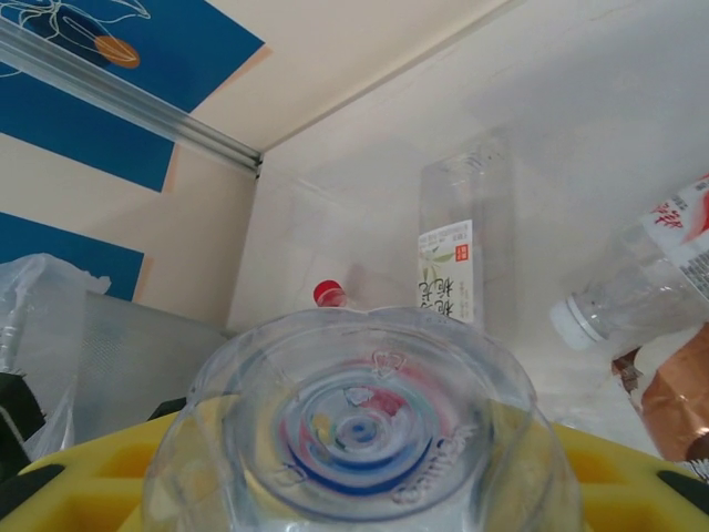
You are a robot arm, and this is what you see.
What is the range offset of the spot at pixel (339, 137) behind the square-sided bottle at (460, 255)? Reply in plain English. About 27.5cm further away.
Ranking the spot at pixel (555, 395) and the spot at pixel (215, 144) by distance from the camera, which comes out farther? Reply in plain English. The spot at pixel (215, 144) is deeper.
between the spot at pixel (670, 270) and the spot at pixel (599, 392) which is further from camera
Reply in plain English. My answer is the spot at pixel (599, 392).
Which is nearest the camera out of the spot at pixel (602, 390) and the spot at pixel (101, 302)? Reply in plain English. The closer one is the spot at pixel (602, 390).
